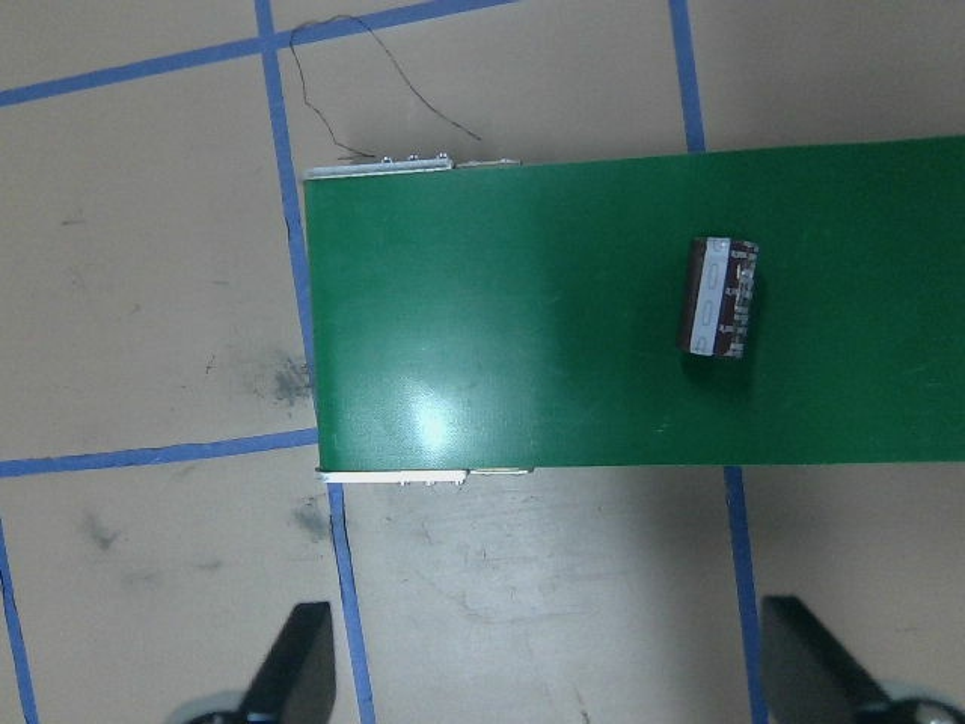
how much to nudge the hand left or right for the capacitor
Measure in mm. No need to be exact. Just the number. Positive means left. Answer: -90
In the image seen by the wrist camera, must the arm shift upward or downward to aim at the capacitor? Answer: up
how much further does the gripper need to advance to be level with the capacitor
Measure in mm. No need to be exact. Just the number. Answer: 159
